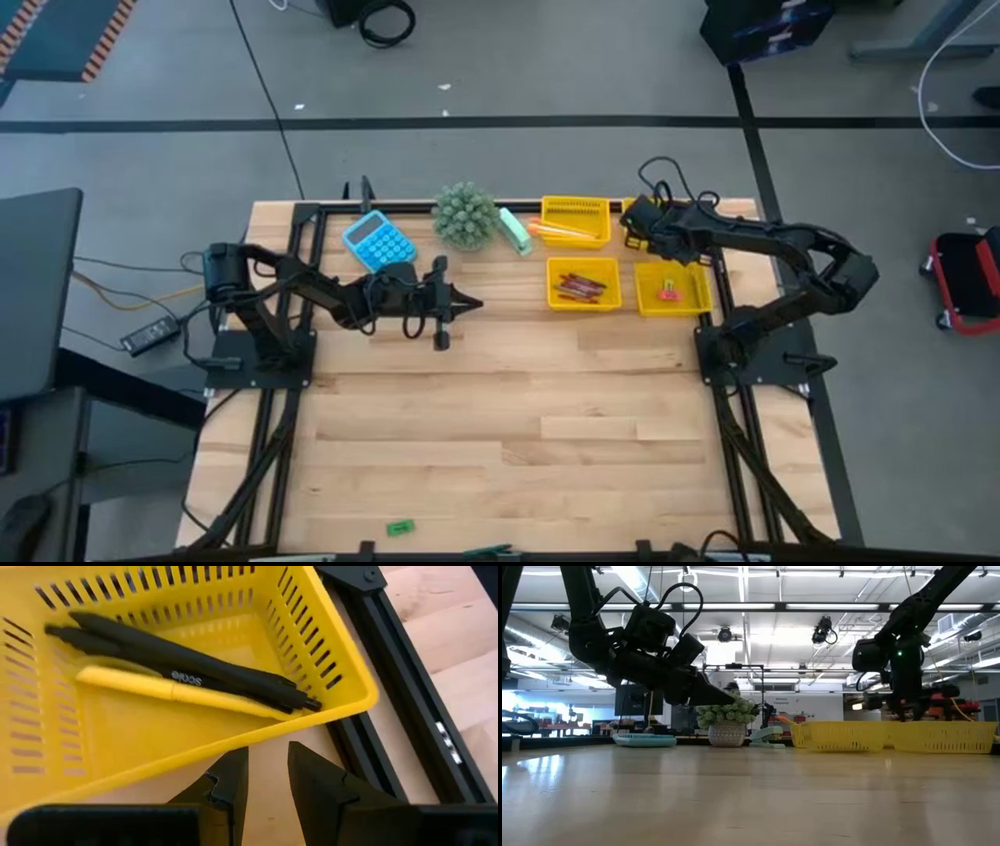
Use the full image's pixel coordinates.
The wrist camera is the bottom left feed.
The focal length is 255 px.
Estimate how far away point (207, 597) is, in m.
0.166
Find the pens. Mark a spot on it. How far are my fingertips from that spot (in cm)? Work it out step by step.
Where the fingertips would meet: at (273, 751), depth ≈ 10.9 cm
Pens: at (187, 664), depth ≈ 15.7 cm
Ahead = object depth - fingertip depth = 15.7 - 10.9 = 4.8 cm
Right of the fingertips ≈ -4.8 cm
Down from the fingertips ≈ -4.5 cm
Straight-line distance = √(ahead² + right² + down²) = √(4.8² + (-4.8)² + (-4.5)²) = 8.1 cm
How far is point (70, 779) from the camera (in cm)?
13.5
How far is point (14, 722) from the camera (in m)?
0.116
